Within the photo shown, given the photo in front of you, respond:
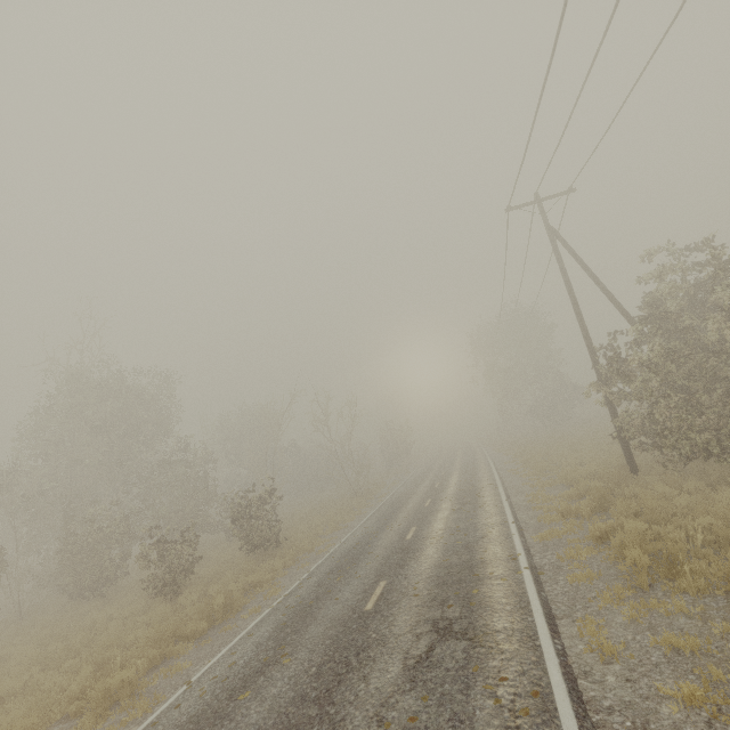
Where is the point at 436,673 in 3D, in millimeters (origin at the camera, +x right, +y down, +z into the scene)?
(1103, 4775, 5648)

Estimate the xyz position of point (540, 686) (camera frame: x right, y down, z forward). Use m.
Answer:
(2.36, 4.33, 4.92)

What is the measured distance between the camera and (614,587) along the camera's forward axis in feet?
23.0

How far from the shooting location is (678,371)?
1172cm

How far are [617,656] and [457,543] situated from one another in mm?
6185

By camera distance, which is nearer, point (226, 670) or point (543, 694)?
point (543, 694)

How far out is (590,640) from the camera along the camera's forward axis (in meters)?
5.74

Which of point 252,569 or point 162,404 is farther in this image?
point 162,404

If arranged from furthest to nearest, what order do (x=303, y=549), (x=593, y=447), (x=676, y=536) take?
(x=593, y=447)
(x=303, y=549)
(x=676, y=536)

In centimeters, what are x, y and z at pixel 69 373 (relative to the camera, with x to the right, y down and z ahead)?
(-1854, 54, 2286)

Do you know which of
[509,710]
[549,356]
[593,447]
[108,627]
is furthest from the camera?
[549,356]

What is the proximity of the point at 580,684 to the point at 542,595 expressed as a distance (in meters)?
2.44

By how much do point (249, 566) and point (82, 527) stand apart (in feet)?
41.8

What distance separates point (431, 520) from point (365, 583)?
214 inches

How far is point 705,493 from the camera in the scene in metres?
9.85

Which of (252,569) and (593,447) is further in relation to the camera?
(593,447)

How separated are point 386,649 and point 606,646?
3.56 metres

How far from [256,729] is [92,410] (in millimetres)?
22464

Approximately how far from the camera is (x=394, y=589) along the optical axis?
9.16m

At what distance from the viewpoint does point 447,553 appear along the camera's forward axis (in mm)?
10617

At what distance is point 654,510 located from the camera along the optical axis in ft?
30.1

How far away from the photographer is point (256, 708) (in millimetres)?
6020
